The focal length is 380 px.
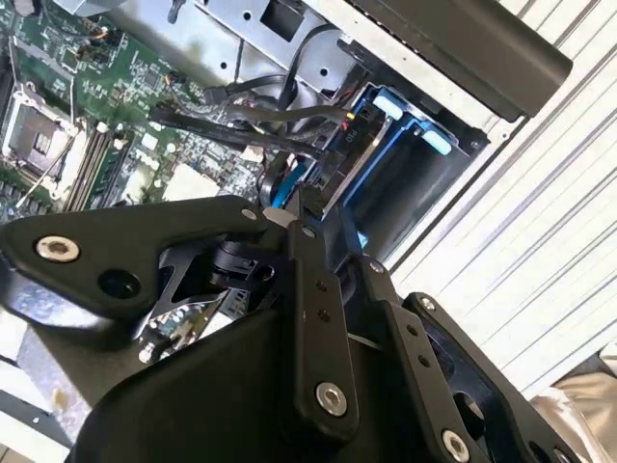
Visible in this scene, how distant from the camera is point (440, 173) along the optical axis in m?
0.24

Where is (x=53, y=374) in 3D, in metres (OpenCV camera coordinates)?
(-0.042, 0.024, 0.063)

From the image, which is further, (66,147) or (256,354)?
(66,147)

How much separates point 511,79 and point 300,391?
0.575ft

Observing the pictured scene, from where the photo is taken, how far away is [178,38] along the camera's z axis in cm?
34.2

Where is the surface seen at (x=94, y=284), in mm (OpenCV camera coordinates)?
(-36, 9, 65)

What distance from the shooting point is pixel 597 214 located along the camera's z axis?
35.3 centimetres

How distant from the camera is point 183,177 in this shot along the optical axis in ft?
1.21

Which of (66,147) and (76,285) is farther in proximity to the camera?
(66,147)

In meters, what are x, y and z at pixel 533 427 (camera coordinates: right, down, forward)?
(0.049, 0.043, 0.081)

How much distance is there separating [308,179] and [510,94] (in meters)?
0.11

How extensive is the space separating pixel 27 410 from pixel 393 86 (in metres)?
0.39

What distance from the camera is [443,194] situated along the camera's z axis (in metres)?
0.20

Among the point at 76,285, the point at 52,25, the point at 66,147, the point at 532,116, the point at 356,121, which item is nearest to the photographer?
the point at 76,285

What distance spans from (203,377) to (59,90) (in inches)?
15.88

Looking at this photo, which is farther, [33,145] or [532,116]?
[33,145]

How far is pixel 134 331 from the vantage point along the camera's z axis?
68 mm

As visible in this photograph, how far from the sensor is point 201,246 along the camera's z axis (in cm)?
9.5

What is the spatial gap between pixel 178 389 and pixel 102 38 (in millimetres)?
358

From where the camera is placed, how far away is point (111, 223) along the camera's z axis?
0.08 metres

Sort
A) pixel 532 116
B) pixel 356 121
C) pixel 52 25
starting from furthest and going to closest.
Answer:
pixel 52 25 → pixel 356 121 → pixel 532 116

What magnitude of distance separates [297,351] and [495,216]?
1.159 feet

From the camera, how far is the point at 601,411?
25.03 inches
